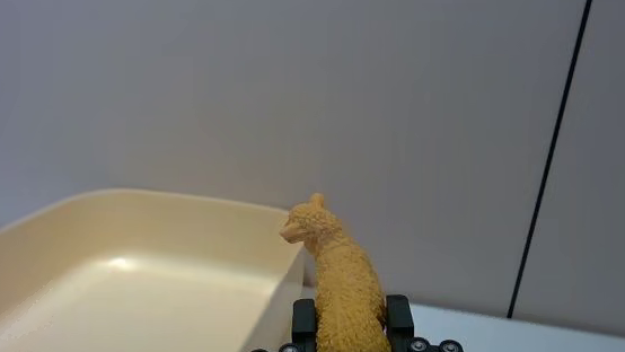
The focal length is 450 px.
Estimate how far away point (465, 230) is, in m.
0.40
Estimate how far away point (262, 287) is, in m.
0.44
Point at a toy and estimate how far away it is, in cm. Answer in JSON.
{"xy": [349, 299], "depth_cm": 16.4}
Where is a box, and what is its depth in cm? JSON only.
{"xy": [61, 287], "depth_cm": 41.5}
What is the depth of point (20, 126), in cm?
45.4
